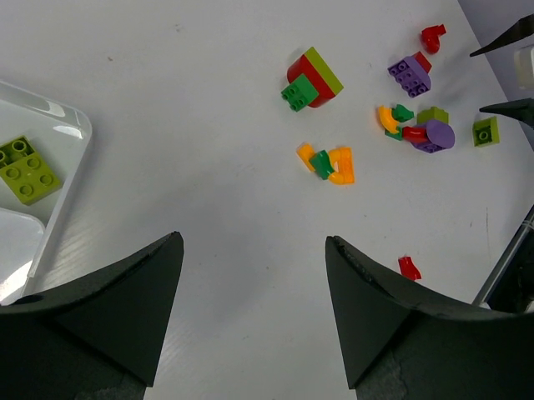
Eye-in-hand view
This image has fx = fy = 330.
What sign is the white tray @ (58, 129)'s horizontal offset from centre if rightward counts as positive, negative or positive? negative
Turning the photo upside down by flipping it top to bottom, on which side would the purple brick @ (409, 72) appear, left or right? right
Would the lime brick @ (315, 60) have to shift right in the image to move horizontally toward the purple brick @ (409, 72)? yes
Which side of the green lego @ (301, 92) is its far side from the gripper, right or left, as the camera sees it? right
